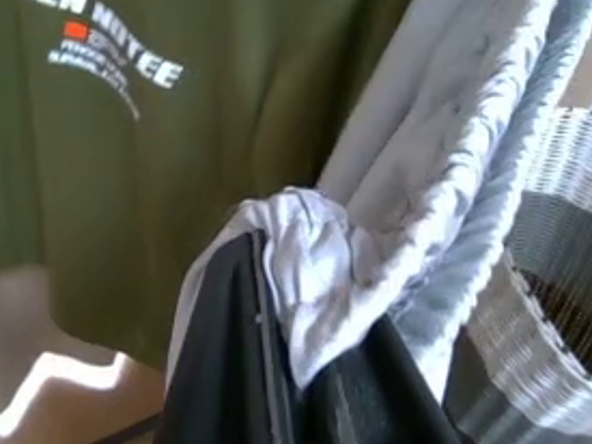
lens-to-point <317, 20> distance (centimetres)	42.8
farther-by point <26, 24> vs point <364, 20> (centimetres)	10.6
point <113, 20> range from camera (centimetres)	50.1
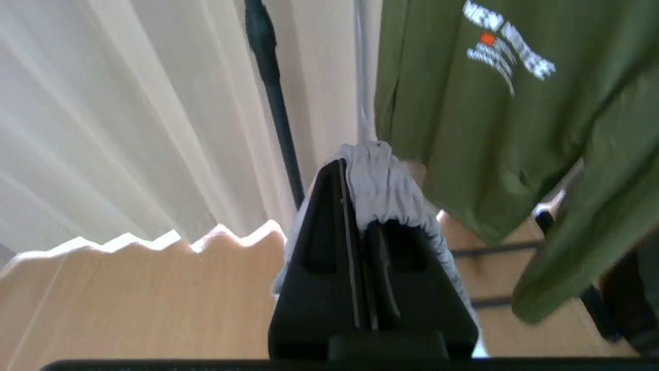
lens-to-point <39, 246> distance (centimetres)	114.6
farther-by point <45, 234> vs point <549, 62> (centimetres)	71.2
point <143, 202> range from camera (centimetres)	100.0
